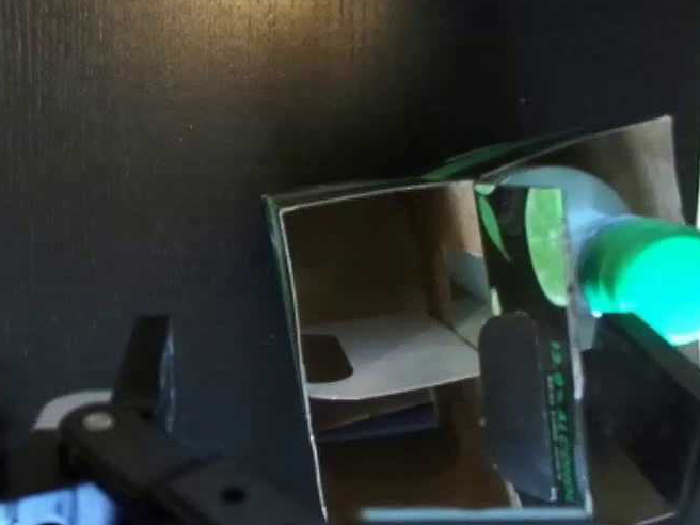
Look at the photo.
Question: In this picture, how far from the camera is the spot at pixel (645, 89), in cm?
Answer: Approx. 34.7 cm

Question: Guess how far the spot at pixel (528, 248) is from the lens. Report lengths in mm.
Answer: Approx. 184 mm

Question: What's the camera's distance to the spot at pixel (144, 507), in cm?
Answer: Approx. 9.3 cm

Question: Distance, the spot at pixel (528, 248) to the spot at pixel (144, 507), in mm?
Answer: Approx. 116 mm

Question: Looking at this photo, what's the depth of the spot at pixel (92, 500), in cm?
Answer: Approx. 10.9 cm

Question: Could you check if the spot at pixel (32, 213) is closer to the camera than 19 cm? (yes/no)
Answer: No

